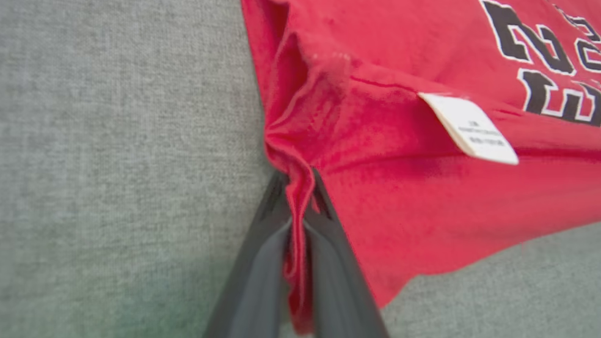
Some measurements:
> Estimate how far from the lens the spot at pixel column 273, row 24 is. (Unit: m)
0.109
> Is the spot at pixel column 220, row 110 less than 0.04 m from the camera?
no
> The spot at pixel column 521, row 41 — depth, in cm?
17.8
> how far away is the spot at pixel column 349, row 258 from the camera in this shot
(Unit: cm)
7.0
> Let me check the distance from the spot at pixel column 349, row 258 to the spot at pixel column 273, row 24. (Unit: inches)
3.4
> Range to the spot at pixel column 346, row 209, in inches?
4.0
